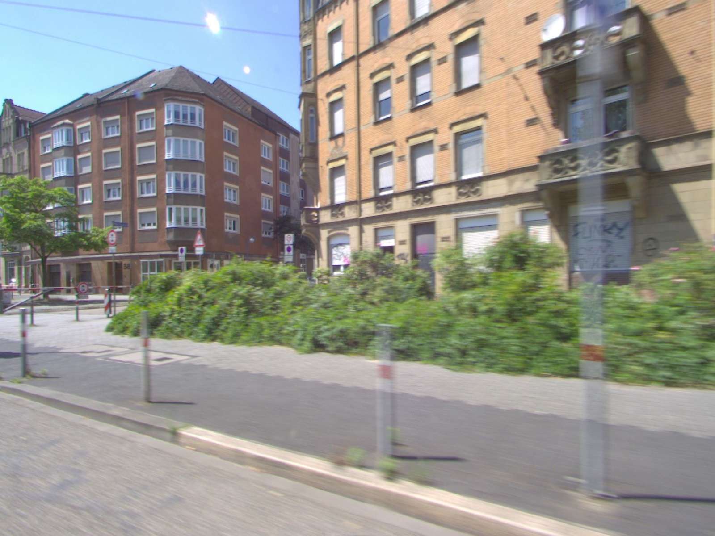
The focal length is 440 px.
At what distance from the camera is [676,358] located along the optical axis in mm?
5414

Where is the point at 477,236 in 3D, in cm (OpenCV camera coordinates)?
(466, -117, 1710)

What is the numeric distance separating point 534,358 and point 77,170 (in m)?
46.5

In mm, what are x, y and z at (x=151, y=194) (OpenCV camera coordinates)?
(-17525, -6008, 37522)

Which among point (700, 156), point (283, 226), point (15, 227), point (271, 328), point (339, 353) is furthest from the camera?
point (283, 226)

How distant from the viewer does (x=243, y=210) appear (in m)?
42.9

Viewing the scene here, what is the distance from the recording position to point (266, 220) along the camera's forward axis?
46.5 metres

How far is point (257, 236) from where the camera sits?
148ft

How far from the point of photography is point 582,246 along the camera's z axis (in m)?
14.1

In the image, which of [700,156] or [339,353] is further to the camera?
[700,156]

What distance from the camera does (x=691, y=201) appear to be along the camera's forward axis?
38.9 feet

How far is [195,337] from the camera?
9.55 meters

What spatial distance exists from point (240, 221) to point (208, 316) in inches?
1341

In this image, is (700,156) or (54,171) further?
(54,171)

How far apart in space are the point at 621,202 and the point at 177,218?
106 feet

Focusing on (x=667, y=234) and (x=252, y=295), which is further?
(x=667, y=234)

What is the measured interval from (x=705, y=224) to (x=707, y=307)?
717 cm

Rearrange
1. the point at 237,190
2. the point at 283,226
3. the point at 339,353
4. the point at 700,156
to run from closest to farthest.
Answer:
the point at 339,353 < the point at 700,156 < the point at 237,190 < the point at 283,226

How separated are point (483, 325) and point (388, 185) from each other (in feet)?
47.8

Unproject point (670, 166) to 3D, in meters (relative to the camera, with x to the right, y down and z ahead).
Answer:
(8.70, -2.69, 12.22)

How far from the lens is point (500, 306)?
7.01 metres

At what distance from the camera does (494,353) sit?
6256 millimetres

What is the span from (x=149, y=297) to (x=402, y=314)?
788cm
